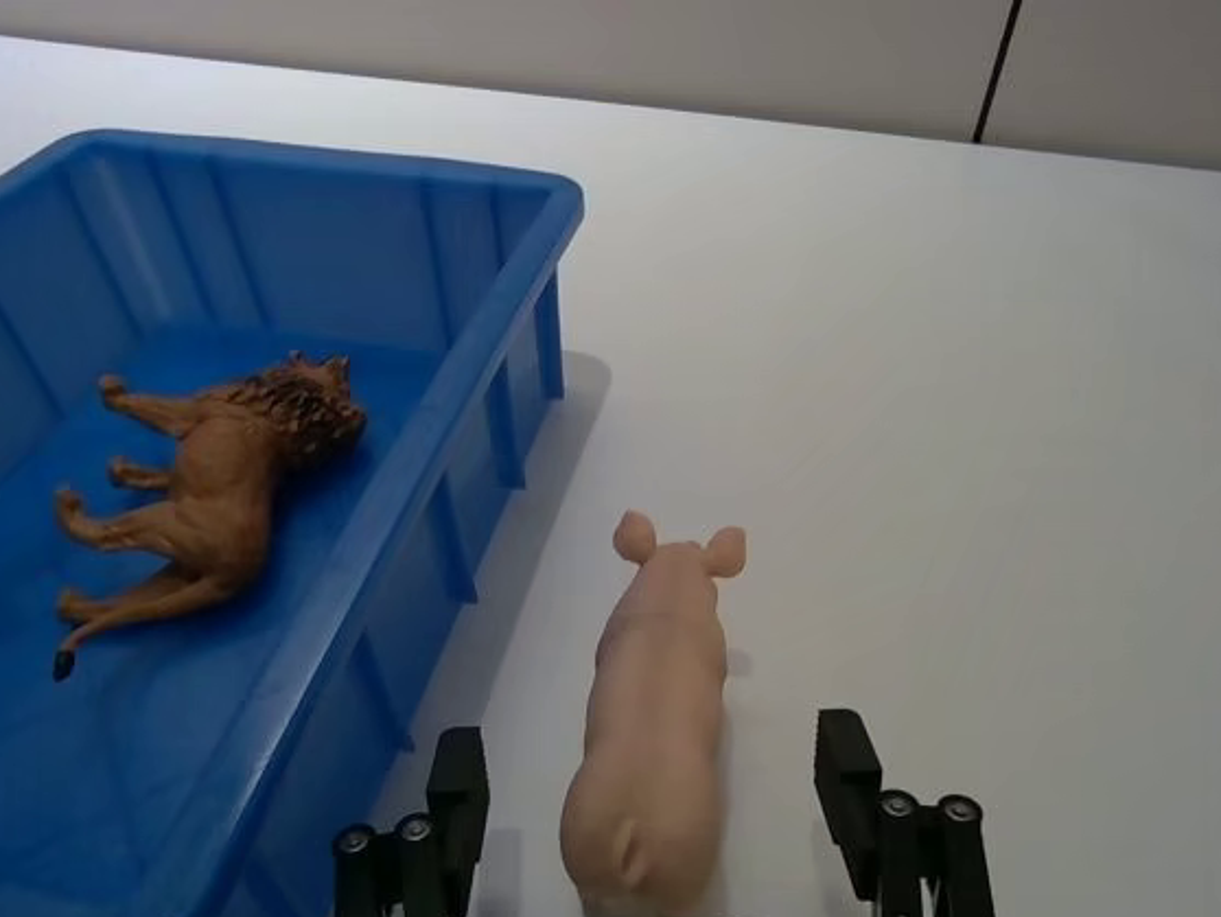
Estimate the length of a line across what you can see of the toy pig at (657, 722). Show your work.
True span: about 2.7 cm
Edge pixels: (588, 713), (724, 731)
Span in pixels = sqrt((724 - 588)^2 + (731 - 713)^2) = 137 px
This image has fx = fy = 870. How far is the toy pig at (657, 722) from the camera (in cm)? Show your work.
Distance from the camera = focal length * true span / span in pixels = 870 * 2.7 / 137 = 17.1 cm
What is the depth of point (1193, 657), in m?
0.234
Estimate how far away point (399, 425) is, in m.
0.291
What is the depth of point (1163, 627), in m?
0.240
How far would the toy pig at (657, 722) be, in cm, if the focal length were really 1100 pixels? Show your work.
Distance from the camera = focal length * true span / span in pixels = 1100 * 2.7 / 137 = 21.7 cm
